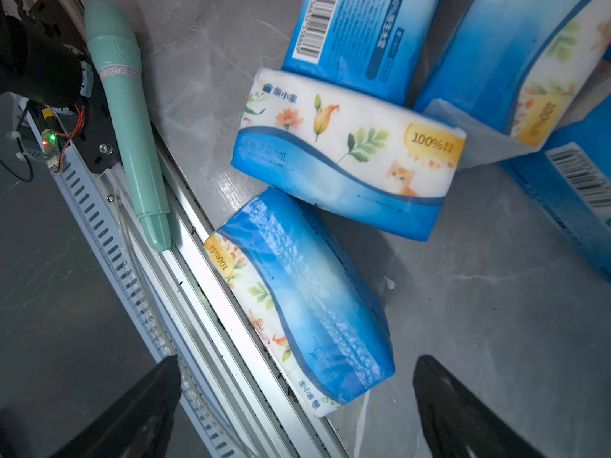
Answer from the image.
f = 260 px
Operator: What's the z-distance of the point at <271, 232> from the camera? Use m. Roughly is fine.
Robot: approximately 0.16 m
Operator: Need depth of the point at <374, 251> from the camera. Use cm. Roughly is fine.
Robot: approximately 24 cm
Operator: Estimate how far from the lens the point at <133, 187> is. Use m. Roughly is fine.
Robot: approximately 0.25 m
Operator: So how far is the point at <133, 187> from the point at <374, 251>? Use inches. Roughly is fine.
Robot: approximately 10 in
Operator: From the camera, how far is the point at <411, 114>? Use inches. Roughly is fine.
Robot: approximately 6 in
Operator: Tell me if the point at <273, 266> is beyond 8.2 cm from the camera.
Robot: yep
